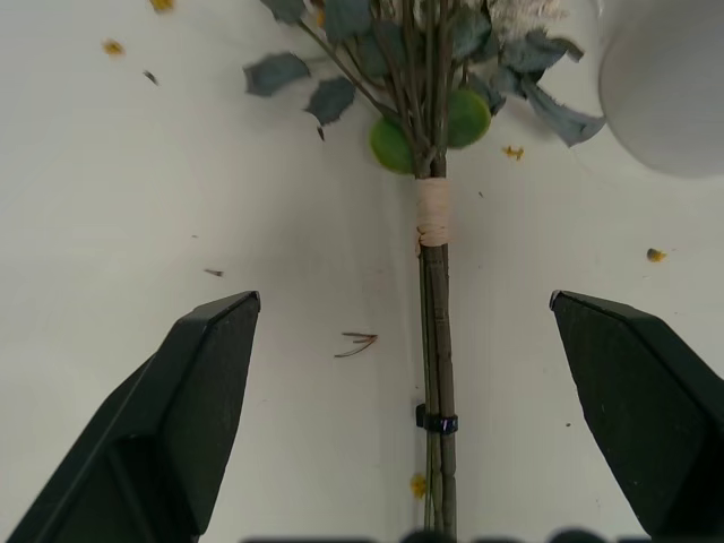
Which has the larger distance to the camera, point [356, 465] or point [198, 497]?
point [356, 465]
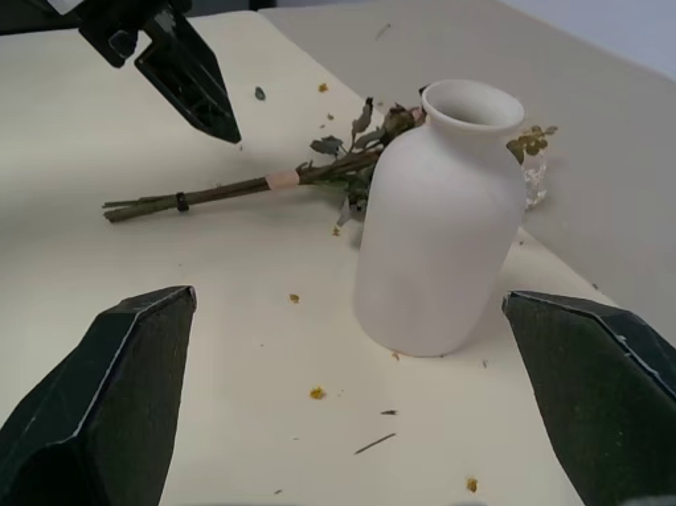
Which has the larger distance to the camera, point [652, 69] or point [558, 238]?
point [652, 69]
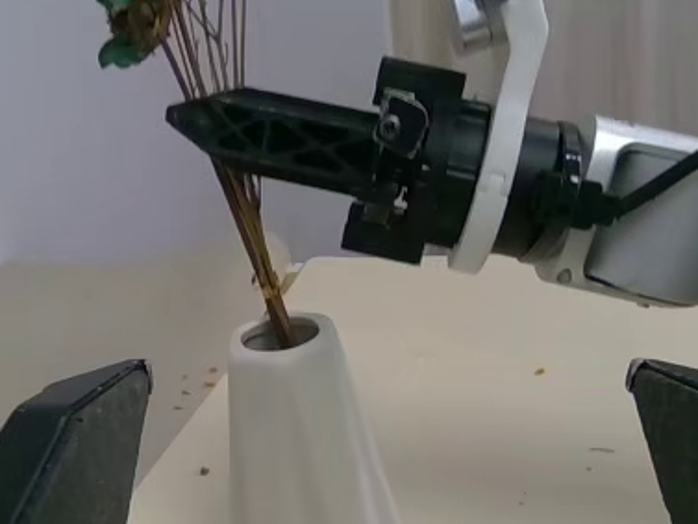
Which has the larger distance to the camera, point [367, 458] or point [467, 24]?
point [367, 458]
